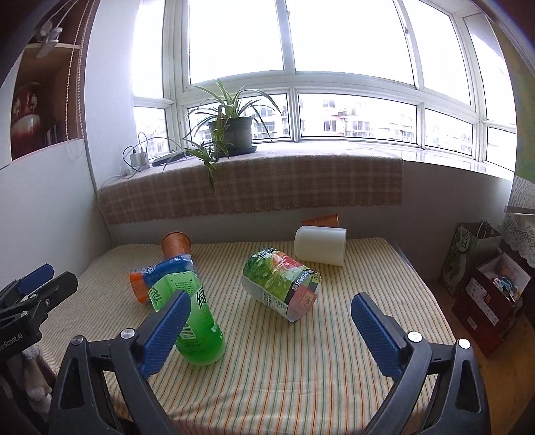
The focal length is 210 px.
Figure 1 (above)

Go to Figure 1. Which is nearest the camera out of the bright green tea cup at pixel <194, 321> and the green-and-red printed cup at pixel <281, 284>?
the bright green tea cup
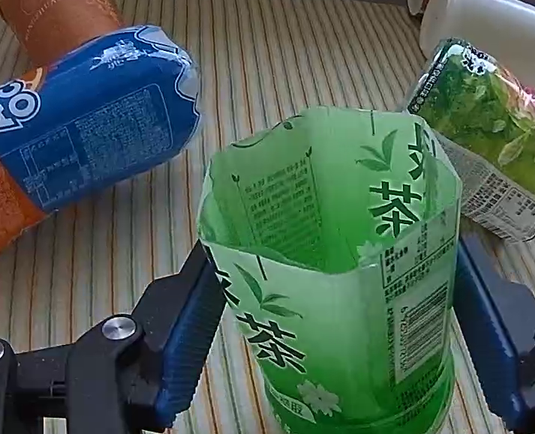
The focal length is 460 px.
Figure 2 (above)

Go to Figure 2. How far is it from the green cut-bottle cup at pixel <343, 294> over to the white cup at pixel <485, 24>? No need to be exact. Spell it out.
eleven inches
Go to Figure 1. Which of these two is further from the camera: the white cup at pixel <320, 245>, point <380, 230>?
point <380, 230>
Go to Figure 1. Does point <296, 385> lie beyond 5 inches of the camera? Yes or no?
yes
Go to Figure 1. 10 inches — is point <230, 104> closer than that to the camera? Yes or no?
no
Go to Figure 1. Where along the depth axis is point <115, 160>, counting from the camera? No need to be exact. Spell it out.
twenty-three inches
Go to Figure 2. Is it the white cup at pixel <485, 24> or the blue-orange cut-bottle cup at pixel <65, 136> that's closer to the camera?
the blue-orange cut-bottle cup
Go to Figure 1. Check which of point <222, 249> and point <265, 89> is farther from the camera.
point <265, 89>
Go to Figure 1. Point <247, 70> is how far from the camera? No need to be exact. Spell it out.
thirty-seven inches
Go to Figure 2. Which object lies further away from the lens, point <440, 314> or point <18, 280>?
point <18, 280>
